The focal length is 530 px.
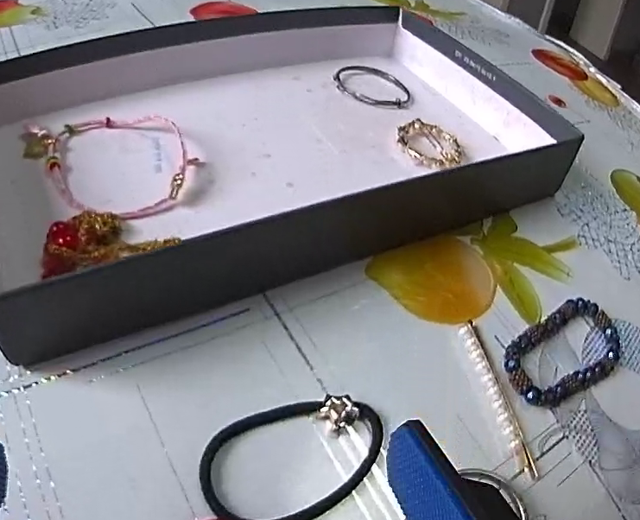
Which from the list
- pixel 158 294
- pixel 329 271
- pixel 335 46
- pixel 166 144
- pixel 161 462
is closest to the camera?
pixel 161 462

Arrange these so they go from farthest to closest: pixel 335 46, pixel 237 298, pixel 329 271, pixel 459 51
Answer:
pixel 335 46 > pixel 459 51 > pixel 329 271 > pixel 237 298

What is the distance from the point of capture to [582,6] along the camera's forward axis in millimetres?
2815

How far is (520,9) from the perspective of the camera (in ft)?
7.335

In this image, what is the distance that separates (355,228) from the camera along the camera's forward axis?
0.668 ft

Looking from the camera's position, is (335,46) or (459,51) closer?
(459,51)

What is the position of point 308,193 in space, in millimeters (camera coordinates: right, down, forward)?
(-5, -30, 245)

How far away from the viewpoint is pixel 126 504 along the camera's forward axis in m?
0.139

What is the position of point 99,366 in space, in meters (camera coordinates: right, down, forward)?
(-0.075, 0.037, 0.169)

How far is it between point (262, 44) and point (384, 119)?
90 mm

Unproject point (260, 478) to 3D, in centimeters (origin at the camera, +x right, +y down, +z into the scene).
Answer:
(-1.6, 6.7, 15.4)

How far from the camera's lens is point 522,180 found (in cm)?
25.3

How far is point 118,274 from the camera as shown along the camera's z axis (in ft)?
0.502

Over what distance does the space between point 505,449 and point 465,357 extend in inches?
1.57

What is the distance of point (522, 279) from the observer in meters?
0.236

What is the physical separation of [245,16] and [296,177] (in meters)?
0.119

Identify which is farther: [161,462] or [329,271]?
[329,271]

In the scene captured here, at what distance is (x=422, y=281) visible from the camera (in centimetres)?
22.4

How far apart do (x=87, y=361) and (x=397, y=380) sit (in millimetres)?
110

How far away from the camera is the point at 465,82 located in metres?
0.325

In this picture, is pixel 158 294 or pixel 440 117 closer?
pixel 158 294

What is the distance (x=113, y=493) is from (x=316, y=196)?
0.511 feet

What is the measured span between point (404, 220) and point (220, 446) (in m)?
0.116
